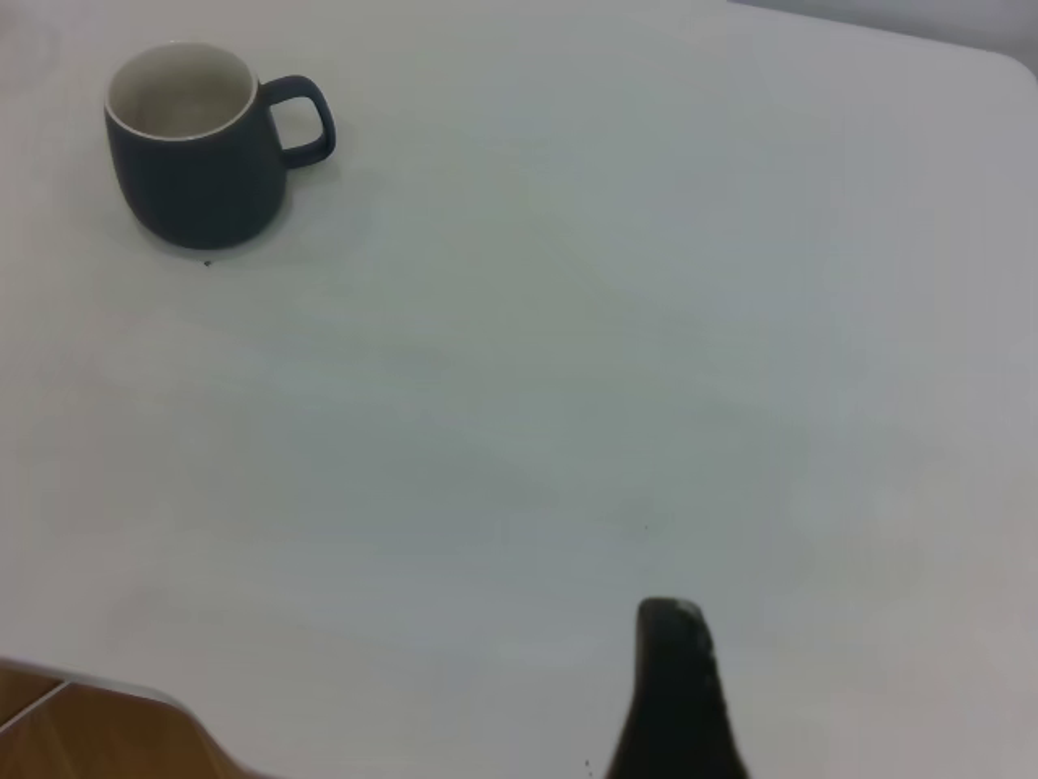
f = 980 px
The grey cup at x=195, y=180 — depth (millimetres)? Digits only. 538
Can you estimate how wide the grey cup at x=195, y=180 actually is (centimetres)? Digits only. 13.2
